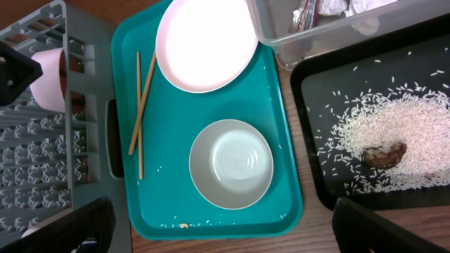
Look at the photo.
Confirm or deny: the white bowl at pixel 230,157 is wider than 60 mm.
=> yep
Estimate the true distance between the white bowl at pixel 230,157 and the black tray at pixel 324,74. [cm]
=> approx. 17.7 cm
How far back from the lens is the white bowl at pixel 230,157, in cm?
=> approx. 34.7 cm
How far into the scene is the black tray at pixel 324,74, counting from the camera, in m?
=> approx. 0.306 m
